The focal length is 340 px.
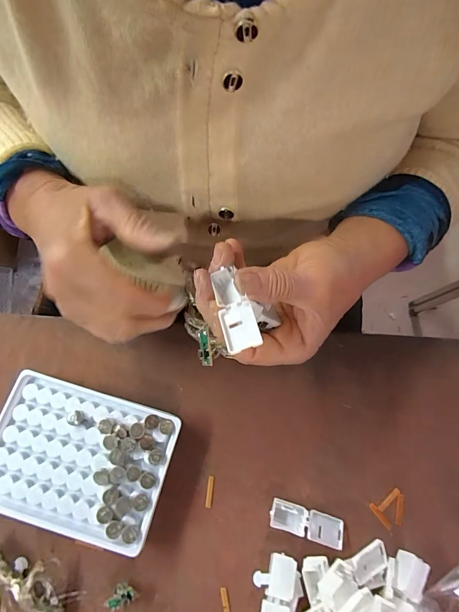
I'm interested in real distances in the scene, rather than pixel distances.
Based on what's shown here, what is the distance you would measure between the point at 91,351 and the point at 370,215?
258 mm

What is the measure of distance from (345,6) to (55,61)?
16.0 cm

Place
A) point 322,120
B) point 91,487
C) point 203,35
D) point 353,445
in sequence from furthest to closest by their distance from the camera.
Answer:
1. point 353,445
2. point 91,487
3. point 322,120
4. point 203,35

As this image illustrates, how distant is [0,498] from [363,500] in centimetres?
27.0

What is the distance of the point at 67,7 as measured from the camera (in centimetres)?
17.6

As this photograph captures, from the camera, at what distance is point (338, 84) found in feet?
0.661

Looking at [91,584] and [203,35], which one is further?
[91,584]

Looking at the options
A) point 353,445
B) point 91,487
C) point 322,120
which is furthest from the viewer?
point 353,445

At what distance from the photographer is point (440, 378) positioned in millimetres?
300

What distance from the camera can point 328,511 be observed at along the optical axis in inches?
10.34

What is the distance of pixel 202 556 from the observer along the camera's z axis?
0.835ft

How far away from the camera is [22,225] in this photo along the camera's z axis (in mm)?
256

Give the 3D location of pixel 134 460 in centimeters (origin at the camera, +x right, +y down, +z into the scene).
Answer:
(-7.0, 11.5, 25.5)

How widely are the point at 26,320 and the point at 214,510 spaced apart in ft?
0.734

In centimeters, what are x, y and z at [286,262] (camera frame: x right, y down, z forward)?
(4.4, -3.3, 26.4)

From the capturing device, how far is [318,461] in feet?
0.901

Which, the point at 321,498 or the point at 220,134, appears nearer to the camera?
the point at 220,134

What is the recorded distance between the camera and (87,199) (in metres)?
0.216

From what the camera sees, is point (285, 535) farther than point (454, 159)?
No

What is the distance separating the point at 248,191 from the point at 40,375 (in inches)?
8.47

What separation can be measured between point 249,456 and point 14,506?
173 millimetres

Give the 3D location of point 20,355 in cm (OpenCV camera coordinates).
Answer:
(-17.7, 4.2, 29.4)

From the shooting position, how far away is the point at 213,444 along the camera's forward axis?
0.277 m
